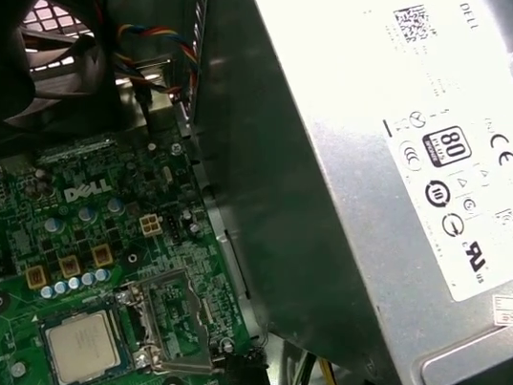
Could you tell me the width of the cpu, in mm? Leave out the unit. 32
Quick one: depth of the cpu, in mm? Leave out the unit. 200
Camera-to-motherboard range, in mm? Leave out the unit. 206
